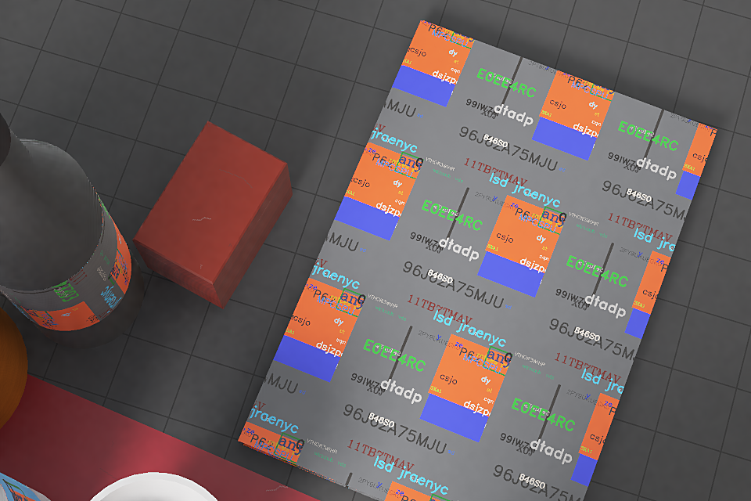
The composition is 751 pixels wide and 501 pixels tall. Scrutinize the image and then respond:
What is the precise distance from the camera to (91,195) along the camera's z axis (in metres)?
0.59

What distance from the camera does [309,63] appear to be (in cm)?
75.3

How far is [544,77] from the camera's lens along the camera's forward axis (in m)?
0.74

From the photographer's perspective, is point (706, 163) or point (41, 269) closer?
point (41, 269)

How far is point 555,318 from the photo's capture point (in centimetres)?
70.3

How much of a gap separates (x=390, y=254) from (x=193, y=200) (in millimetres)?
104

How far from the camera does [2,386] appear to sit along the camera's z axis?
0.67 meters

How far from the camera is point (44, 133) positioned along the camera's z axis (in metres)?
0.74

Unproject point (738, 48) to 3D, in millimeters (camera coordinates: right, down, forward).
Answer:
(195, -108, 756)

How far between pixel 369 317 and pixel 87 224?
0.17 m

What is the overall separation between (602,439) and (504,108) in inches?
7.02

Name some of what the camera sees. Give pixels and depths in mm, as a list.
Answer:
- block [214, 214]: 676 mm

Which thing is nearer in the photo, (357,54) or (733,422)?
(733,422)

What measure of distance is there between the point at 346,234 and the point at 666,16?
213 millimetres

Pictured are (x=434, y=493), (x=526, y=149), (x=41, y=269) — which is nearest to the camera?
(x=41, y=269)

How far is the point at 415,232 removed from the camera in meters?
0.72

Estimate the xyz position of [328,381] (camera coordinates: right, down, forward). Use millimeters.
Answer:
(-23, 65, 694)

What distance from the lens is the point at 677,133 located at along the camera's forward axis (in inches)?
28.78
